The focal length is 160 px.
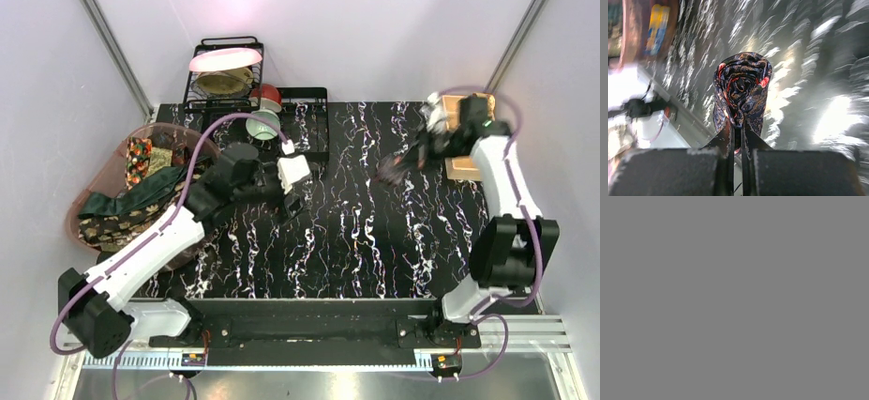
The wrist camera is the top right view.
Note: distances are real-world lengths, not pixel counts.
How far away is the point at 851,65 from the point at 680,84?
50.5 cm

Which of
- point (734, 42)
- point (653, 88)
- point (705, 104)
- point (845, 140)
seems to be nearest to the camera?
point (845, 140)

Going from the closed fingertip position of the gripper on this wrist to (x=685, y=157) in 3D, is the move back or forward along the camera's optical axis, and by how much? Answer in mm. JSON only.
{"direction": "back", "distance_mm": 117}

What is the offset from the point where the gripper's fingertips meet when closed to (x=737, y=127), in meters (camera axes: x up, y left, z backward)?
(-0.002, 0.000, 0.026)

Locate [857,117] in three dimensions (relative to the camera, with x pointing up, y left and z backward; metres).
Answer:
(-0.029, -0.194, -0.262)

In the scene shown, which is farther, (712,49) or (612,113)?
(612,113)

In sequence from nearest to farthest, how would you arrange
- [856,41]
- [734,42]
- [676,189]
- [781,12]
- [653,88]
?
1. [676,189]
2. [856,41]
3. [781,12]
4. [734,42]
5. [653,88]

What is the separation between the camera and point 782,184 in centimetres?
3.3

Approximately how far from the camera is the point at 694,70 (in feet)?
1.671

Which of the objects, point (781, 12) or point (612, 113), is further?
point (612, 113)

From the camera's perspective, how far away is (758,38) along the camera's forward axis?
0.348m

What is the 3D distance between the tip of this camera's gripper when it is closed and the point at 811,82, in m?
0.207

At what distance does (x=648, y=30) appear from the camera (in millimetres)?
472

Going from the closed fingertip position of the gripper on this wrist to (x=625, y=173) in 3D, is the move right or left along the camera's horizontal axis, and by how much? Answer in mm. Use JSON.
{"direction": "left", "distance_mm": 20}

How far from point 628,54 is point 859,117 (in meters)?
0.607

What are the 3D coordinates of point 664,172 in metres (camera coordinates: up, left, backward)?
(-0.014, 0.015, -0.031)

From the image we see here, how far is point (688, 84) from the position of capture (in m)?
0.545

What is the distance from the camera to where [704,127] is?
1.748 feet

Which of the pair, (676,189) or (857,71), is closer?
(676,189)

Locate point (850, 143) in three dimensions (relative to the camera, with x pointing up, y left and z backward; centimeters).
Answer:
(-7.6, -19.2, -27.5)

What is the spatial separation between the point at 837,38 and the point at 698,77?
38.3cm

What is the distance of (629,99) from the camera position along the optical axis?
0.603 metres

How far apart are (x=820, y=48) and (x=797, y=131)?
0.167m

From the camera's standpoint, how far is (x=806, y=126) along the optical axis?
0.318m

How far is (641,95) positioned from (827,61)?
85.6 cm

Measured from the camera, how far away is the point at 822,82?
28.6 centimetres

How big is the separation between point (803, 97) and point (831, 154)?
11.72 inches
